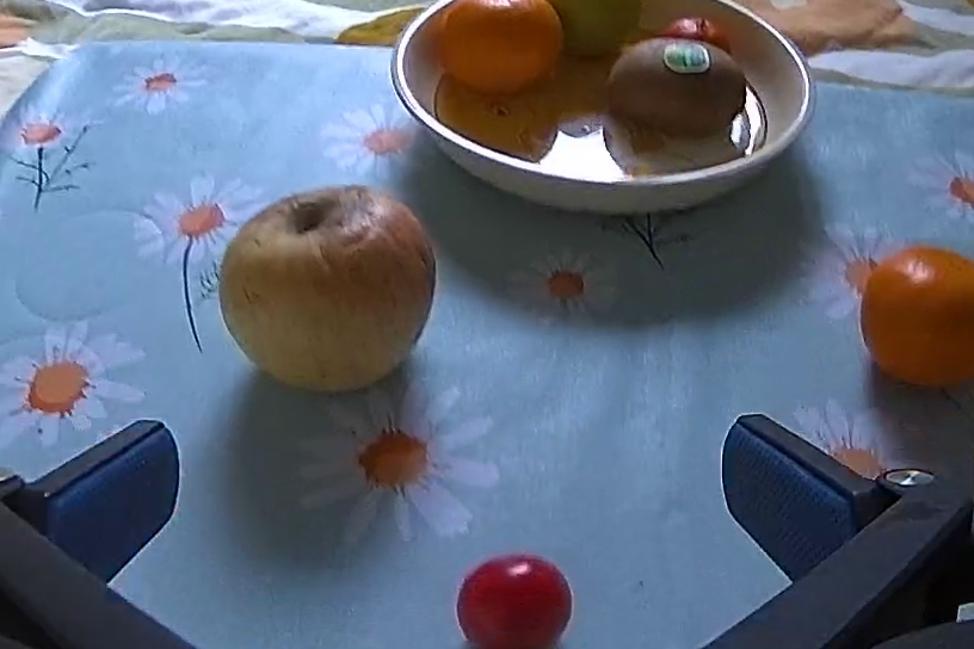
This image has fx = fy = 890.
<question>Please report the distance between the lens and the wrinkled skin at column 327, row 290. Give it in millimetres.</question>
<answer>271 millimetres</answer>
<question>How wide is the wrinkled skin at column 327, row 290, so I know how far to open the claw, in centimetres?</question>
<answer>7.1 centimetres</answer>
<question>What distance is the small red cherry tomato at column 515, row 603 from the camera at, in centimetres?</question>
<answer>21.9 centimetres</answer>
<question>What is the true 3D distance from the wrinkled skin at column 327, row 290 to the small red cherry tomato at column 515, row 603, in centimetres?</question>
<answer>10.9 centimetres</answer>
